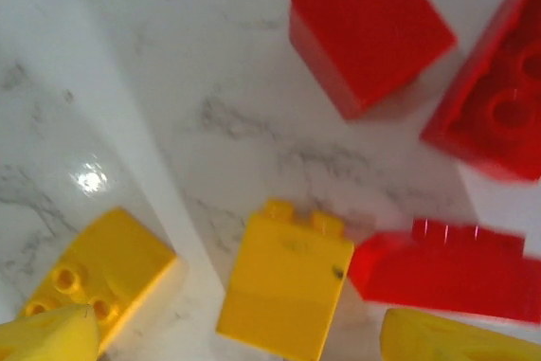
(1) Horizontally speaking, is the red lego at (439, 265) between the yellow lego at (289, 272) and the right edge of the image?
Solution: yes
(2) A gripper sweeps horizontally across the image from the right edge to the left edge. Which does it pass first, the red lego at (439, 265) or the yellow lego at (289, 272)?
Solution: the red lego
